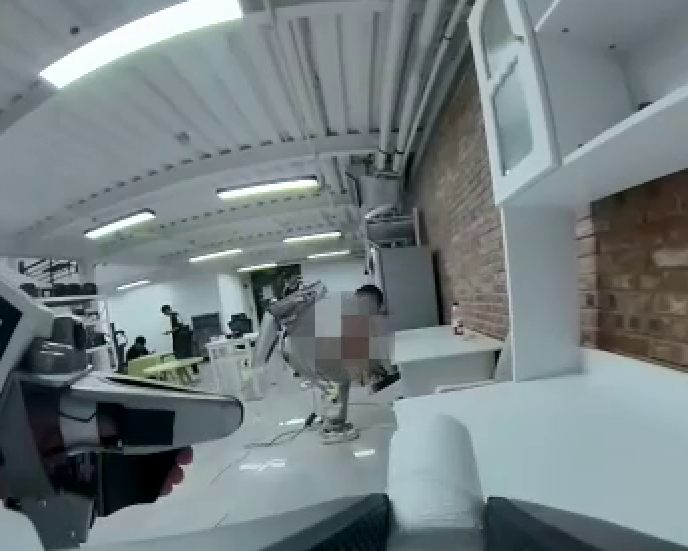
**Given the surface at (340, 420) and the surface at (264, 188), return the one closer to the camera.**
The surface at (340, 420).

**From the camera's point of view, is the surface at (276, 228) or the surface at (250, 392) farther away?**
The surface at (276, 228).

**Of the surface at (312, 164) and the surface at (655, 502), is the latter farther from the camera? Yes or no?**
No.

**The surface at (687, 250) is how far from the camera? I need it in m. Round it.**
0.4m.

**Between the surface at (655, 502) and the surface at (276, 228), how far is it? I need it in m. Round it.**
5.2m.

**Calculate the distance from the surface at (250, 392) to the surface at (312, 164). I need it in m. Round it.**
3.1m.

**Determine the distance from the surface at (340, 420) to the surface at (687, 250). I need it in m. Round it.**
2.4m.

